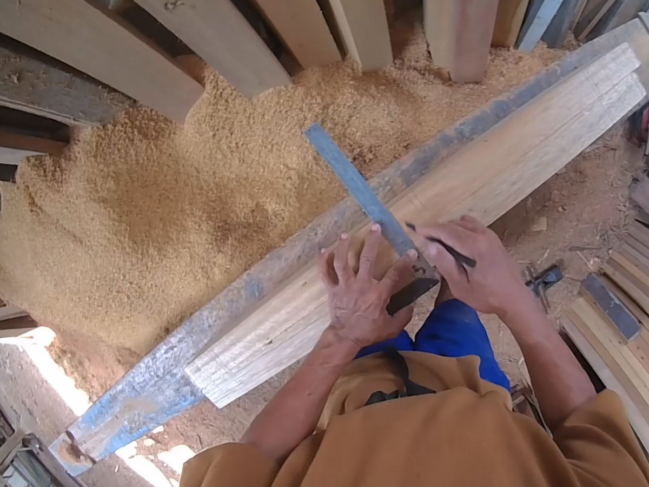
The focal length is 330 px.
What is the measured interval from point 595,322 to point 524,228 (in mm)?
507

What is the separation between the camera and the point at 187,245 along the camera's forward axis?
0.77 m

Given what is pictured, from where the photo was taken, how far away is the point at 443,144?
0.55 metres

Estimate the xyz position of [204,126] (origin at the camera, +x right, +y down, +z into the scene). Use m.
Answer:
(-0.292, -0.282, 0.734)

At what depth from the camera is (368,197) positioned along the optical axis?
480 millimetres

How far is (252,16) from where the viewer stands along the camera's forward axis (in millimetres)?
557

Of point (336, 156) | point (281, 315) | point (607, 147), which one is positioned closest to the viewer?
point (336, 156)

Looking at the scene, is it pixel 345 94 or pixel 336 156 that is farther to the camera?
pixel 345 94

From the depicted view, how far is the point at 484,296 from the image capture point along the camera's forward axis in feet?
1.10

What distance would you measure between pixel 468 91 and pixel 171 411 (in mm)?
1238

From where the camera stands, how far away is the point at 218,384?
1.893 feet

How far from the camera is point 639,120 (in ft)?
2.52

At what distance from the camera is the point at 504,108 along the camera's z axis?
1.676ft

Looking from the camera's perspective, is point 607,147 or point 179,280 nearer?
point 179,280

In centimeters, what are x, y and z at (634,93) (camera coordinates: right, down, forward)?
(55.2, -29.2, 35.9)

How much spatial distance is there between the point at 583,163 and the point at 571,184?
0.334 feet

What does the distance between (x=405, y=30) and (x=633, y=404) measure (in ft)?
5.01

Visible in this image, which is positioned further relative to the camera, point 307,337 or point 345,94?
point 345,94

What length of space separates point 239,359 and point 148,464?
7.224 ft

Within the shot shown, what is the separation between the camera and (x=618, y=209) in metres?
1.01

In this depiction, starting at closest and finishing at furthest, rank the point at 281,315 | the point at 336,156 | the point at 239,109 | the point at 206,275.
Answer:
the point at 336,156 → the point at 281,315 → the point at 239,109 → the point at 206,275

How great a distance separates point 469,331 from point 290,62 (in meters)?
0.77

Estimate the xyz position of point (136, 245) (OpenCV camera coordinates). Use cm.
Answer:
(-45.8, 0.0, 71.9)
